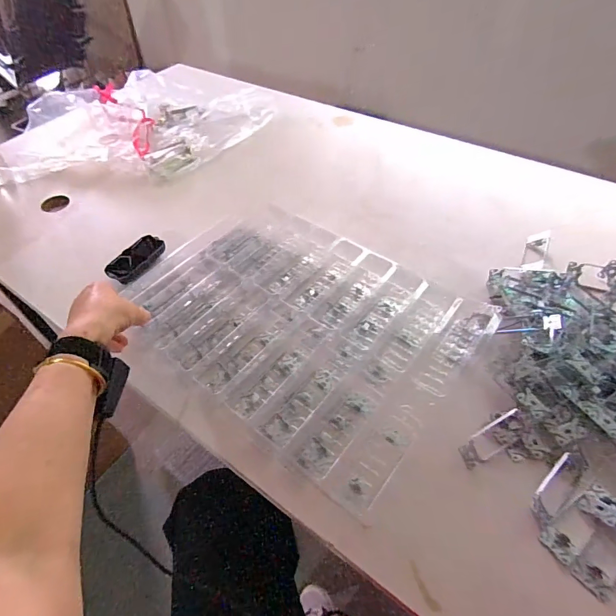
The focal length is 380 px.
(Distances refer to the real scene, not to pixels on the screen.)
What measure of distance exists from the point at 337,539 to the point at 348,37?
208.9 centimetres

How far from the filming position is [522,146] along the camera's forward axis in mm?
1728

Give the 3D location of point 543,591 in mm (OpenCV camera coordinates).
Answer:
(233, 283, 386)

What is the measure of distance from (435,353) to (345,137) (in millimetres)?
675

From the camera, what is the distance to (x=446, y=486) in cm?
43.0

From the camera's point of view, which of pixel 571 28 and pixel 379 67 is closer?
pixel 571 28

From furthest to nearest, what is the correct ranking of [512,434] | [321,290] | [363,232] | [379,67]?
[379,67] > [363,232] > [321,290] > [512,434]

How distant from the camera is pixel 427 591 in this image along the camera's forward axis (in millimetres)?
378

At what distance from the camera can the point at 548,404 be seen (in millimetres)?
481

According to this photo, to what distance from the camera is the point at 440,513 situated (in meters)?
0.42

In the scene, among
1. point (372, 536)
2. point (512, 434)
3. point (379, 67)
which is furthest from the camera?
point (379, 67)

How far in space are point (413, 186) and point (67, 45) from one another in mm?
2217

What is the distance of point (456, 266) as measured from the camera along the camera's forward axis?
0.68 meters

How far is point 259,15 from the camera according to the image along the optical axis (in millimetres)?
1963

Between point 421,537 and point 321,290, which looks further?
point 321,290

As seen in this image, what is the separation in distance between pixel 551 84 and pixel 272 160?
121.8 centimetres

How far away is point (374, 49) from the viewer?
180.4cm

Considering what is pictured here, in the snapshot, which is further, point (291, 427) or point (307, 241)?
point (307, 241)

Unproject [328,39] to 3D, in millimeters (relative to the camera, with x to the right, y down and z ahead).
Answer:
(92, -1288, 1894)

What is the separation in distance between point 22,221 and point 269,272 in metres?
0.55

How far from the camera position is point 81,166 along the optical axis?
834 mm

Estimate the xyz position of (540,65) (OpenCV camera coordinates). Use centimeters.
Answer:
(82.7, -86.7, 147.0)

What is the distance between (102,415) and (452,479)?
1.324 ft
